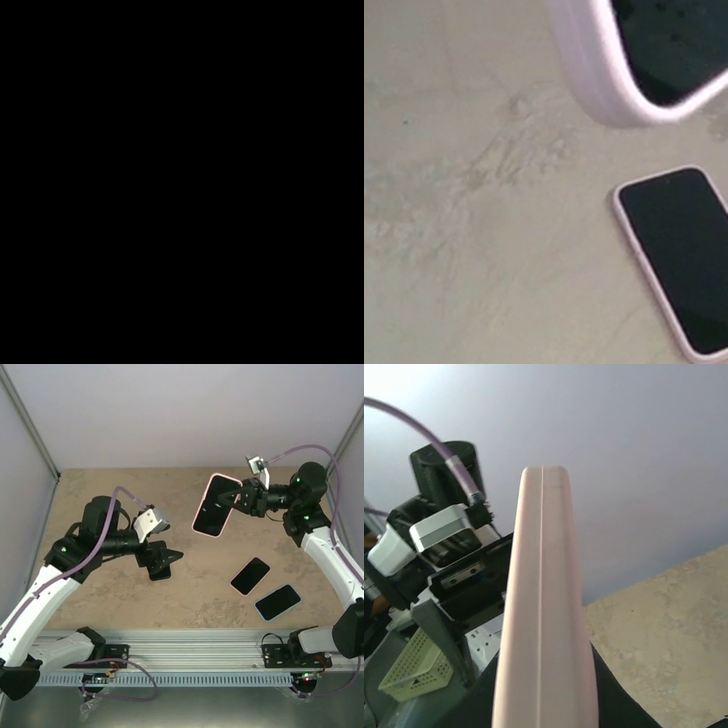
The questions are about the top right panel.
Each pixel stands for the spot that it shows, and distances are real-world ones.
### Let me check the distance from point (602, 269) to point (410, 17). Roughly is fine.
32 centimetres.

### Let me check the distance from point (622, 300) to point (690, 81). Roughly is fine.
37 centimetres.

### Let me check the distance from point (521, 39) to point (456, 166). Roughly is fine.
15 centimetres.

### Which one's nearer, point (602, 269) or point (410, 17)?
Point (602, 269).

### What distance separates point (521, 39) from the camera? Roughly is fine.
66 centimetres.

### What's the camera's distance to point (622, 300)? Roughly is fine.
48 centimetres.

### Say which is more distant from the camera: point (451, 320) or point (456, 166).
Point (456, 166).

### Depth of point (690, 81) from the viewer? Roughly is fine.
12 centimetres.

